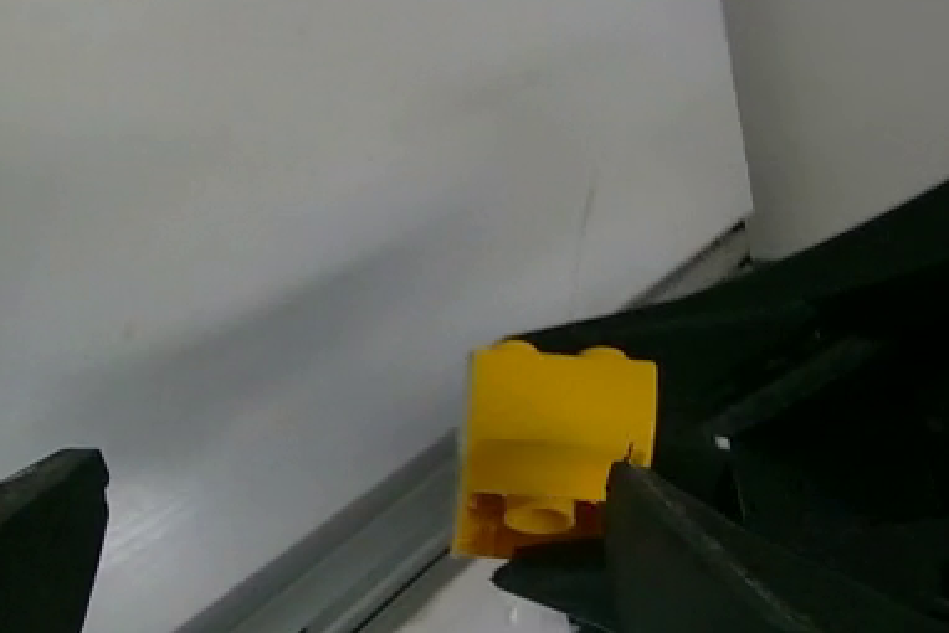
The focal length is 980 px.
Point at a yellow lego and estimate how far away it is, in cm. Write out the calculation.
Pixel: (550, 420)
Opposite edges: (464, 445), (650, 461)
Apparent size = √((650 − 464)² + (461 − 445)²) = 187 px
Real size ≈ 3.3 cm
Distance from the camera = focal length × real size / apparent size = 980 × 3.3 / 187 = 17.3 cm
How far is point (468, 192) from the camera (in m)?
0.488
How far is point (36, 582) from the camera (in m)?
0.121
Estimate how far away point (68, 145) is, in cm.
32.8
